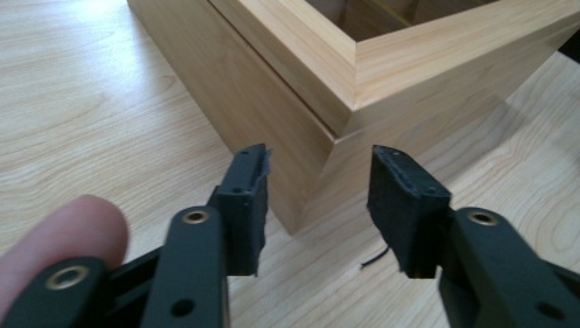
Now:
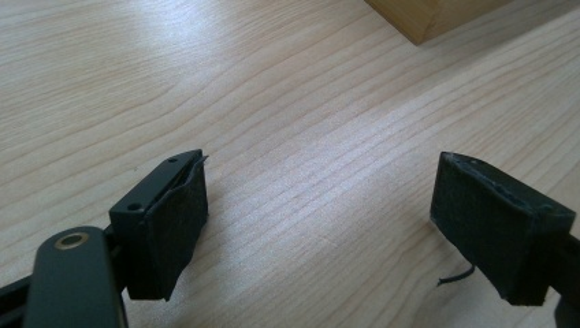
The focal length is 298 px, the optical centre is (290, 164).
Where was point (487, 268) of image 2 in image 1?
on the gripper
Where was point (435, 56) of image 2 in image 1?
[306, 243]
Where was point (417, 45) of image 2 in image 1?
[290, 230]
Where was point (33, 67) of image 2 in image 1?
out of view
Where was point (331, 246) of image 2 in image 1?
out of view
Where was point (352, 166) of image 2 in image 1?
out of view
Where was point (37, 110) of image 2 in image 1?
out of view
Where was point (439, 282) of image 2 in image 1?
moved
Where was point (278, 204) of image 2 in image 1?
out of view
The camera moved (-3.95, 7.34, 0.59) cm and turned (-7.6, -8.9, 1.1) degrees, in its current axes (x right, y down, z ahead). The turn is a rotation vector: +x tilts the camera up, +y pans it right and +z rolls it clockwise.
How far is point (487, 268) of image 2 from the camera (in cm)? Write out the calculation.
Same point in image 1: it moves with the camera, so can't triangulate
Depth: about 7.2 cm
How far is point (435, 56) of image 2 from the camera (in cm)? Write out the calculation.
Same point in image 1: (306, 243)
Lens distortion: small
Without the rotation = (306, 243) rotated by (7.6, 8.9, -1.1) degrees = (353, 202)
Shift in y = 202 - 56 = 146 px
Pixels from centre = 202 - 164 = 38 px
Depth = (focal length * move down - pixels from centre * move ahead) / shift = (298 * 7.34 - 38 * 0.59) / 146 = (2187.32 - 22.42) / 146 = 2164.9 / 146 = 14.8 cm
